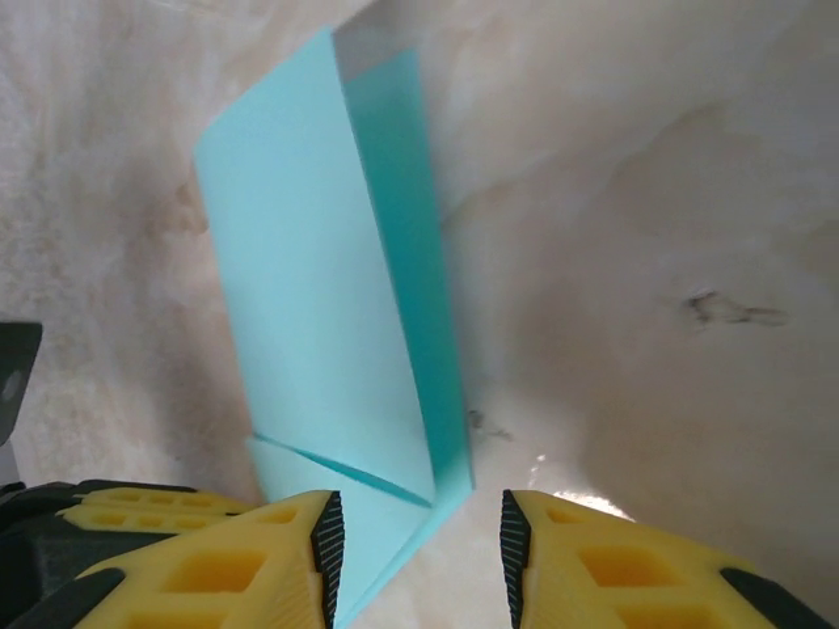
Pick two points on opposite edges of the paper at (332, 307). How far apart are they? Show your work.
Real size ≈ 15.2 cm
Edge pixels: (298, 53), (372, 597)
Size in pixels = √((372 - 298)² + (597 - 53)²) = 549 px
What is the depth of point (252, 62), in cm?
14.8
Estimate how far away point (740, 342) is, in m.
0.078
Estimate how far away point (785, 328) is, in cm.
7.4
